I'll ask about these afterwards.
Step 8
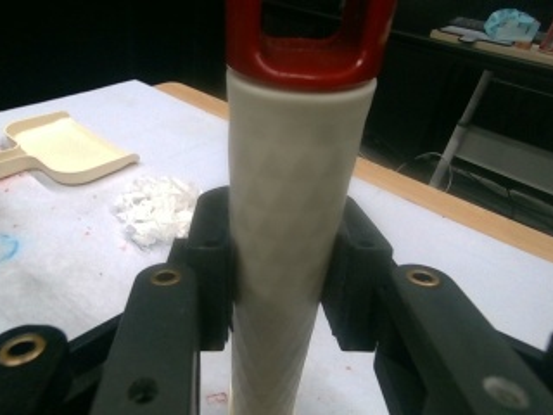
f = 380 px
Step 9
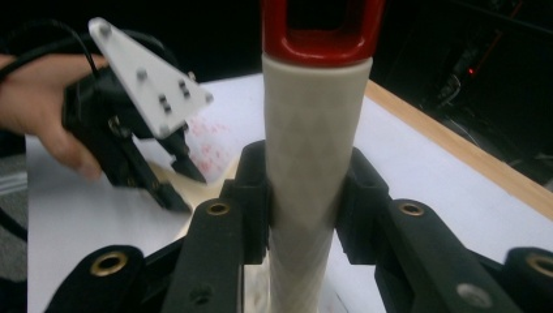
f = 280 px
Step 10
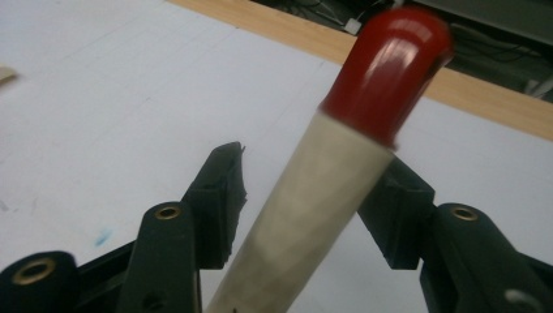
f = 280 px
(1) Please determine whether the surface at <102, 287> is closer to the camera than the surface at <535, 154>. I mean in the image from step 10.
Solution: yes
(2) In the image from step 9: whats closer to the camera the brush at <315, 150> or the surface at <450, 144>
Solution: the brush at <315, 150>
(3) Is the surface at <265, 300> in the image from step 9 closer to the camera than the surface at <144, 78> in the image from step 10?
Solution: yes
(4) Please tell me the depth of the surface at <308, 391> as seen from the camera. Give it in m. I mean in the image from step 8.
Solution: 0.264 metres
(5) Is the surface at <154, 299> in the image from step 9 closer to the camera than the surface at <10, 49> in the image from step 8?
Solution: yes
